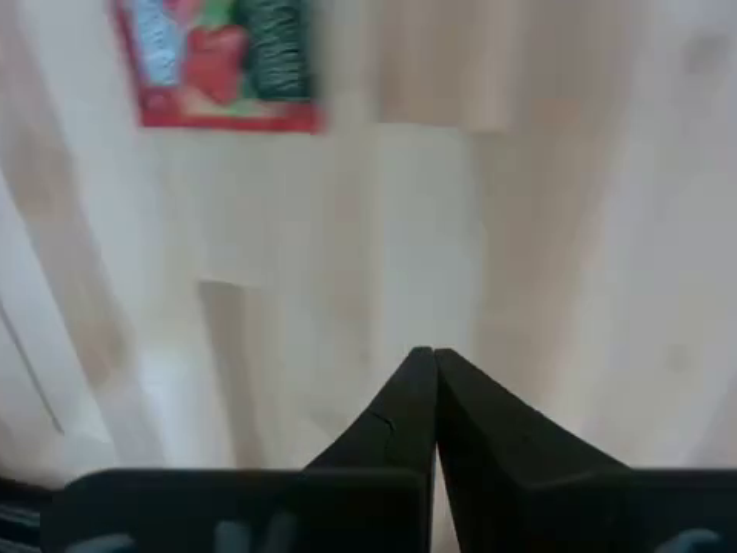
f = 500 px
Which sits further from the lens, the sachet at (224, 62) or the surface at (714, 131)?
the sachet at (224, 62)
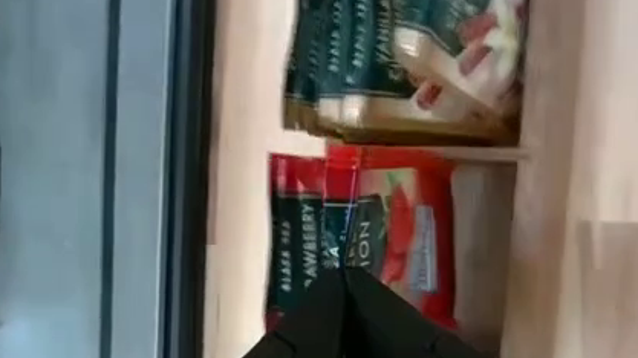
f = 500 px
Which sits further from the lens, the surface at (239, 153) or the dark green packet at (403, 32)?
the surface at (239, 153)
